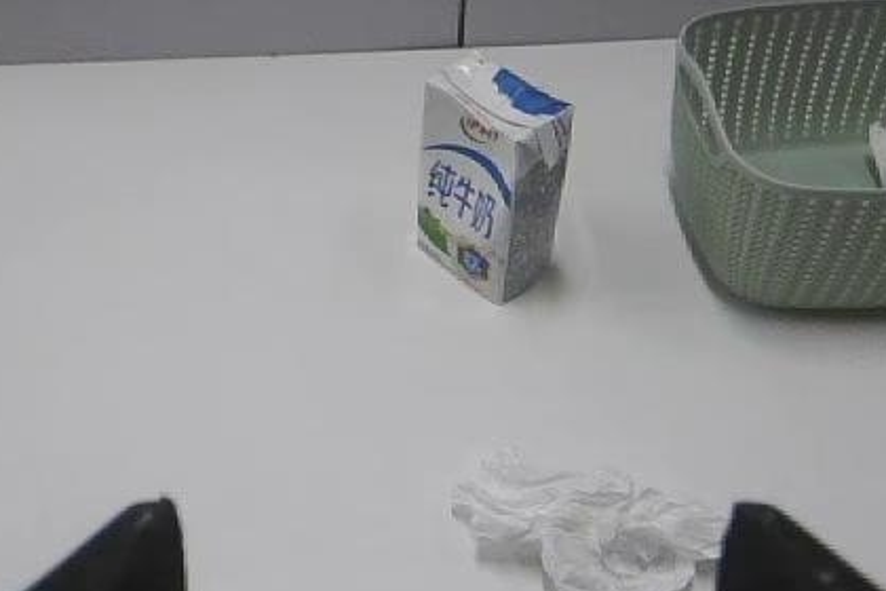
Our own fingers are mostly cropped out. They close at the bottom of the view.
### I need to know which of the paper at <614, 541> and the basket at <787, 214> is closer to the gripper fingertips.
paper

